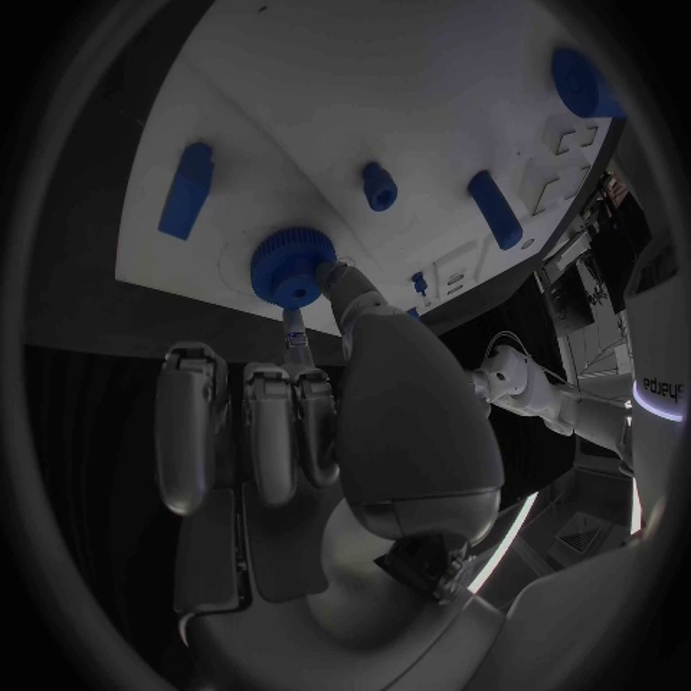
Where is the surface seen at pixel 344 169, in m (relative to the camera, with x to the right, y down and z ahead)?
(0.002, -0.061, 0.071)

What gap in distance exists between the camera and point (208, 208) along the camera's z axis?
72mm

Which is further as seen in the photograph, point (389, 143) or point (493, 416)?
point (493, 416)

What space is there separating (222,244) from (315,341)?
20.8 cm

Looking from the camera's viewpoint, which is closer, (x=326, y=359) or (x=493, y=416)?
(x=326, y=359)

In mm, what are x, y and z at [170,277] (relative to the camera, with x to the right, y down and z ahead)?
(-111, -36, 94)

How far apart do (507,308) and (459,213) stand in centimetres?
141.5

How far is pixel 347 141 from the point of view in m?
0.06

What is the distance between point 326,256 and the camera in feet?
0.38

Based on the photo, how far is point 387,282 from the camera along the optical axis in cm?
19.8

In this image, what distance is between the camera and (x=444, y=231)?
0.12m

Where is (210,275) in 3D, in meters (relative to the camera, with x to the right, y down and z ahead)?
(-0.087, -0.038, 0.110)

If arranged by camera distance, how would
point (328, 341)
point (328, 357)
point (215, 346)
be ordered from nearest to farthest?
point (215, 346) < point (328, 341) < point (328, 357)

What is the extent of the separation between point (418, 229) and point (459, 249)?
9.0cm

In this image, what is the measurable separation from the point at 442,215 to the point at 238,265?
0.14 metres

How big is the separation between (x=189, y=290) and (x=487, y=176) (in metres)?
0.20

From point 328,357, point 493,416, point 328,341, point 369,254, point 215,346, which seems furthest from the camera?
point 493,416

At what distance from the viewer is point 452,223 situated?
0.385ft

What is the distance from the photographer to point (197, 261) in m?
0.10

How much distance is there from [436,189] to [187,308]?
19.6cm

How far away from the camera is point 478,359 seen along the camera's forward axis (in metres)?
1.04

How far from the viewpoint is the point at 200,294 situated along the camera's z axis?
0.394ft

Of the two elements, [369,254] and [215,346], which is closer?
[369,254]
